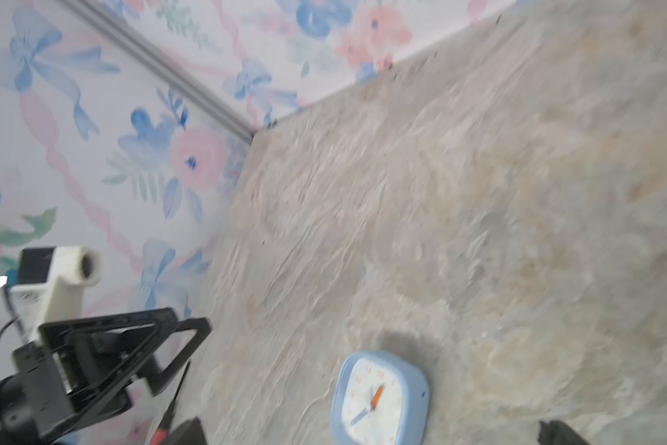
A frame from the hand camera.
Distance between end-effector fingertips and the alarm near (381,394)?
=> The distance separating the alarm near (381,394) from the fingertips is 25.5 centimeters.
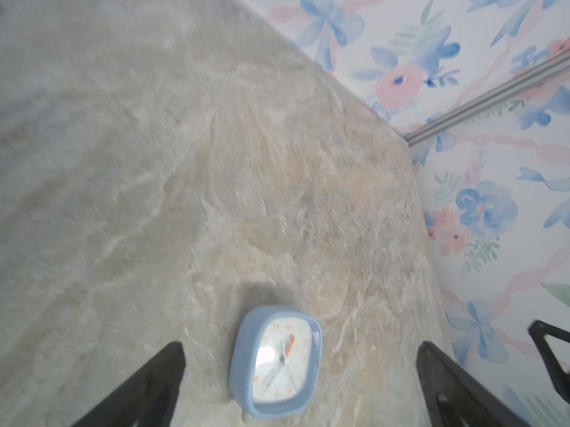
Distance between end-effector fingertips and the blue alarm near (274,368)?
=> The distance separating the blue alarm near (274,368) from the fingertips is 17.5 centimeters.
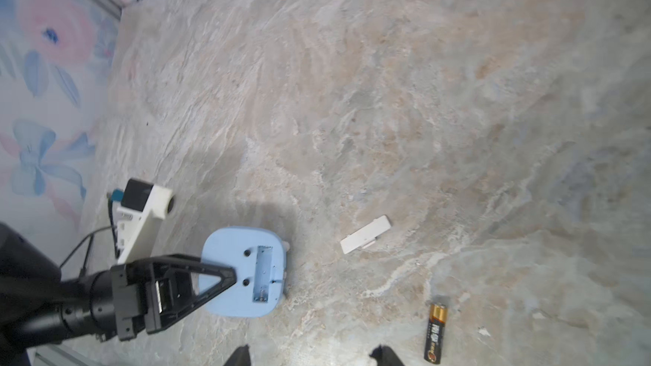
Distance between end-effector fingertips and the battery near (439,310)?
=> The distance separating the battery near (439,310) from the fingertips is 17.8 centimeters.
